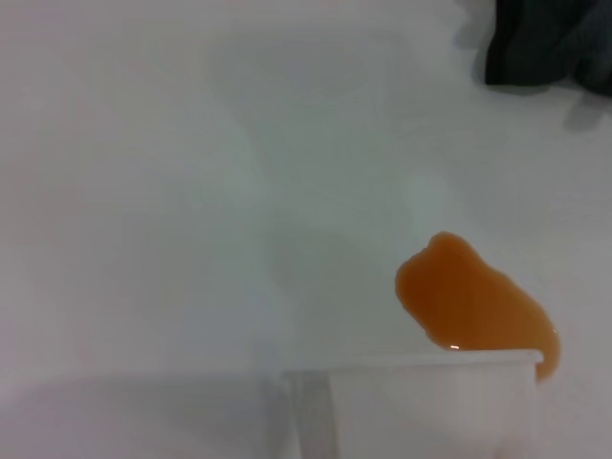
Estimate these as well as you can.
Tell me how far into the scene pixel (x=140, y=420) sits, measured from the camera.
220 mm, roughly.

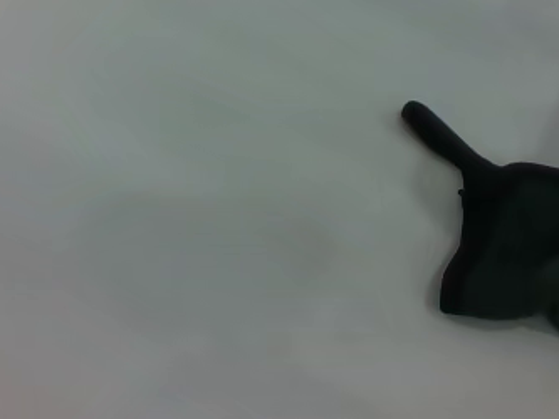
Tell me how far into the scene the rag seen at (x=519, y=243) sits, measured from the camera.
438 mm, roughly.

